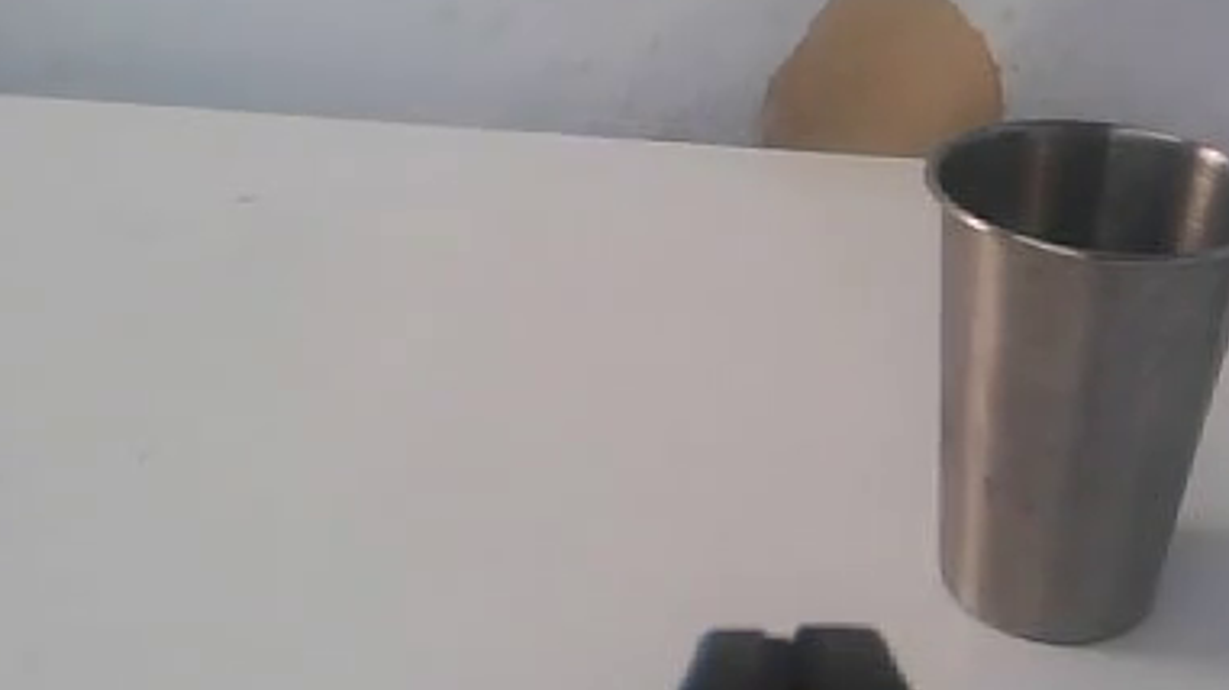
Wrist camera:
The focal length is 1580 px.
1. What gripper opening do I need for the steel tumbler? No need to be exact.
0.07 meters
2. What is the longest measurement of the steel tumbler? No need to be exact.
0.14 meters
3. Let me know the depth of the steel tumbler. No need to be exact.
0.37 meters
